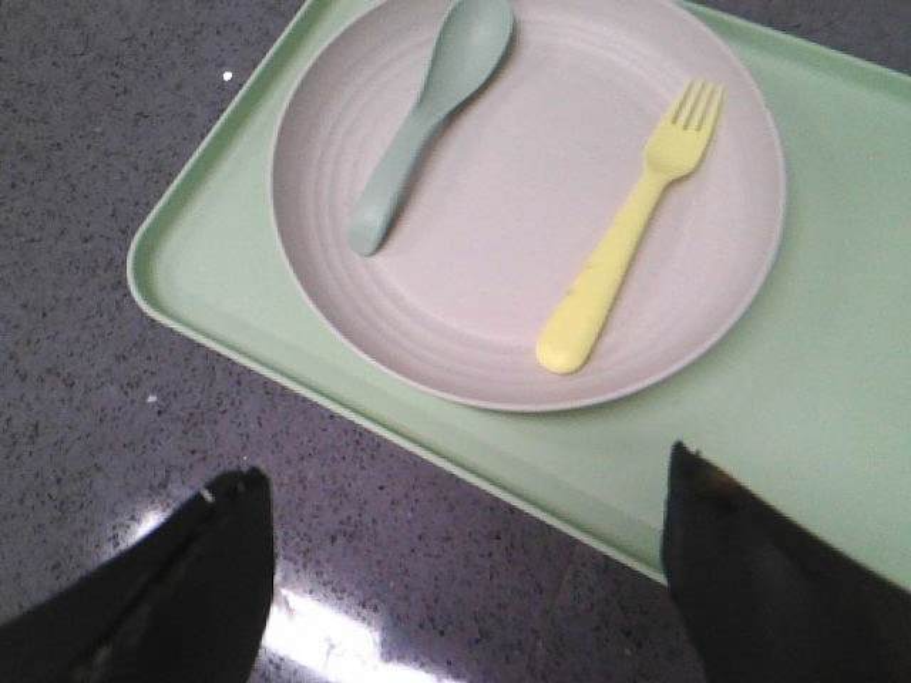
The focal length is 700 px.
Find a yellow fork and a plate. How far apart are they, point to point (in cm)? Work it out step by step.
Yellow fork: pixel (627, 242), depth ≈ 31.4 cm
Plate: pixel (498, 242), depth ≈ 32.8 cm
Difference across the image ≈ 5.6 cm
Depth difference = 32.8 - 31.4 = 1.4 cm
Straight-line distance = √(difference across the image² + depth difference²) = √(5.6² + 1.4²) = 5.8 cm
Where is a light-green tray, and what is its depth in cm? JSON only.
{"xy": [824, 384], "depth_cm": 29.7}
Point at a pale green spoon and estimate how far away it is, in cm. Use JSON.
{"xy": [426, 120], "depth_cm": 35.0}
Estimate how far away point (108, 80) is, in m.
0.380
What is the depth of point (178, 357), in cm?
32.0
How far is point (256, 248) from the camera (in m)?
0.337
